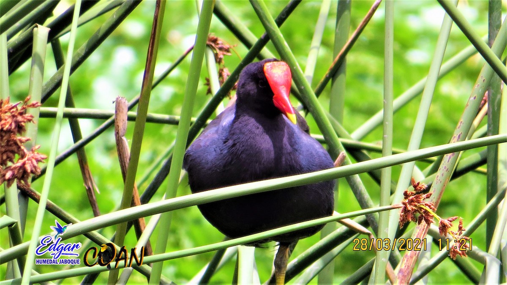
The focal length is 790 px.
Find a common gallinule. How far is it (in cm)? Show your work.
Location: (260, 157)
Endpoints: (250, 64), (277, 283)
Apparent span = √((277 − 250)² + (283 − 64)²) = 221 px
True span ≈ 17.0 cm
Depth = focal length × true span / apparent span = 790 × 17.0 / 221 = 60.8 cm
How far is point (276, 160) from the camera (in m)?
0.59
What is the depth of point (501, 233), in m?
0.54
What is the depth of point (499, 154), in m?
0.58
